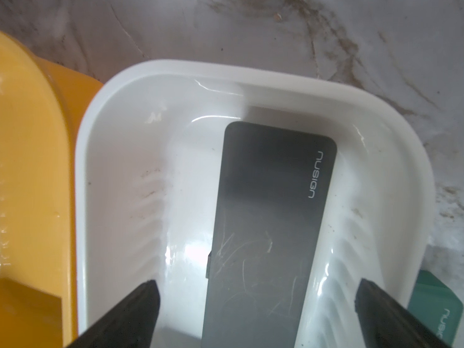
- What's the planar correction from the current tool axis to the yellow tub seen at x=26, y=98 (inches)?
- Move 7.3 inches to the left and 2.5 inches up to align with the yellow tub seen at x=26, y=98.
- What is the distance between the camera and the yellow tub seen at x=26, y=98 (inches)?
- Maybe 6.6 inches.
